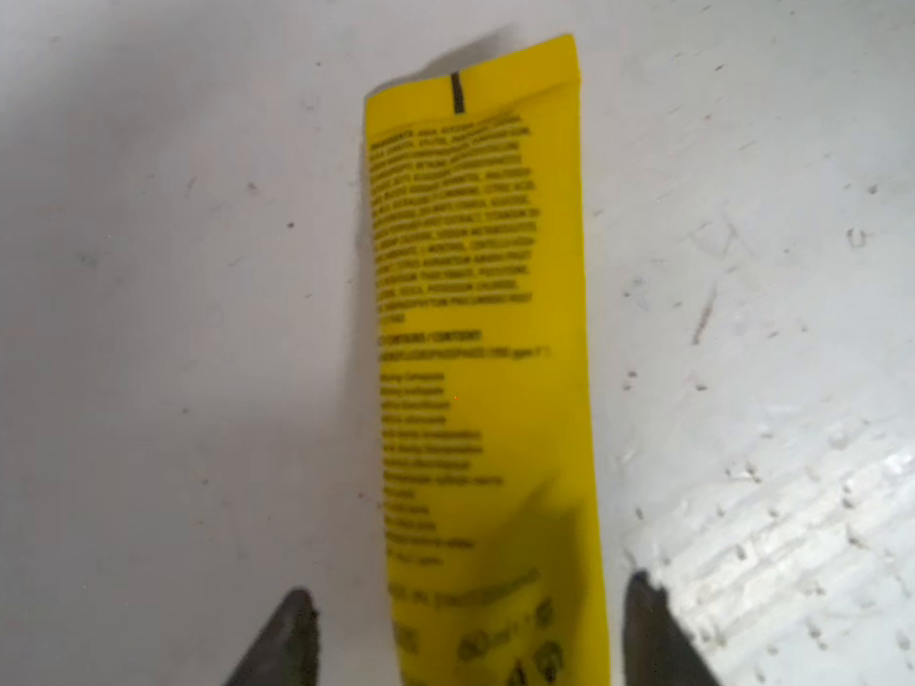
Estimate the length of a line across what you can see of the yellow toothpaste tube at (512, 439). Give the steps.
Actual span ~ 3.4 cm
Edge pixels: (381, 446), (592, 436)
Apparent span = sqrt((592 - 381)**2 + (446 - 436)**2) = 211 px
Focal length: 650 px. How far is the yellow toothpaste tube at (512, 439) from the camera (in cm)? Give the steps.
Distance from the camera = focal length * actual span / apparent span = 650 * 3.4 / 211 = 10.5 cm
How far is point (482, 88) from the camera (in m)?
0.107
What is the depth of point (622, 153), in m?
0.120
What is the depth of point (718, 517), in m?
0.116
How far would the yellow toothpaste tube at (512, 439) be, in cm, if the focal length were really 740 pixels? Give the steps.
Distance from the camera = focal length * actual span / apparent span = 740 * 3.4 / 211 = 11.9 cm
